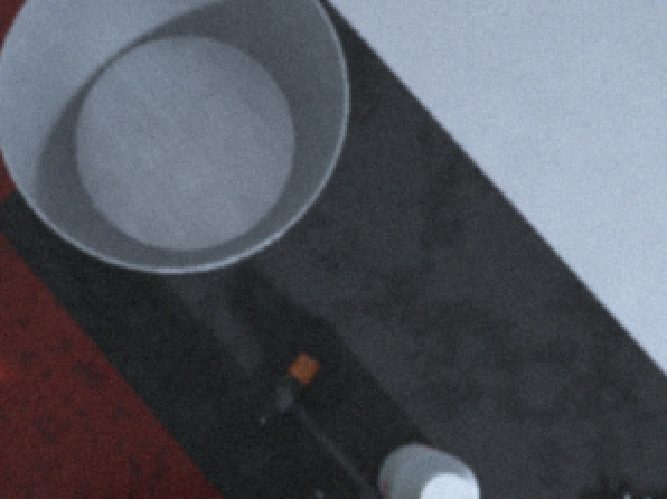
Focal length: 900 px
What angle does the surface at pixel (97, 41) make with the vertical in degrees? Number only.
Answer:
19
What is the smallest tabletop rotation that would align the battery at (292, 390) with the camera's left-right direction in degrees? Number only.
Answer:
52
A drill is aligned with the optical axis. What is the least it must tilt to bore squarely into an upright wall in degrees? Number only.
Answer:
81
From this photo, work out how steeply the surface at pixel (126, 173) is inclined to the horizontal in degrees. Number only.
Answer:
0
